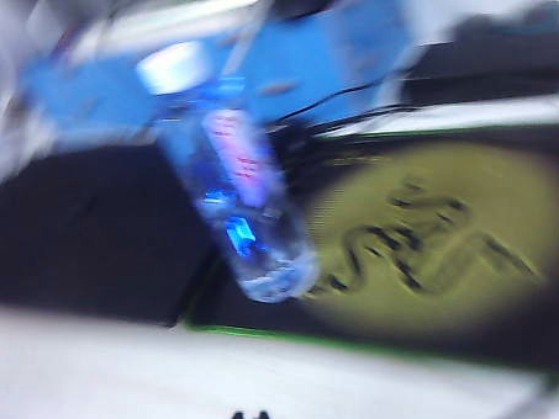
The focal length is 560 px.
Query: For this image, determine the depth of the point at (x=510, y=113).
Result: approximately 47.1cm
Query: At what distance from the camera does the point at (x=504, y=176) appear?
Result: approximately 40.8cm
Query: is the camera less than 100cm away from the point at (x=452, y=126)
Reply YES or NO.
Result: YES
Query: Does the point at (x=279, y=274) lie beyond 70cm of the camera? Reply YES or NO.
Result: NO
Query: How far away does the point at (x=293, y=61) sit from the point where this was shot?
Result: approximately 55.4cm
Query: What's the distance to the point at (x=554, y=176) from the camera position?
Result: approximately 38.8cm
